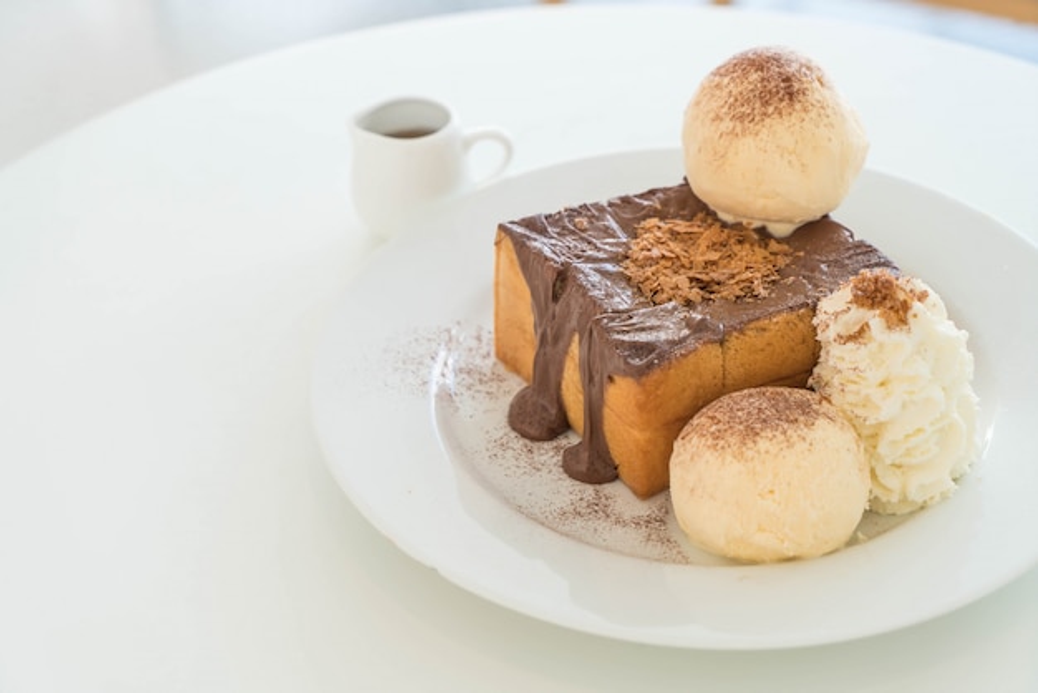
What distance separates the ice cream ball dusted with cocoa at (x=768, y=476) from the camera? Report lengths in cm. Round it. 52 cm
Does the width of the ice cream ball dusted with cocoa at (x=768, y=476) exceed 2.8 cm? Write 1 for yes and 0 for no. 1
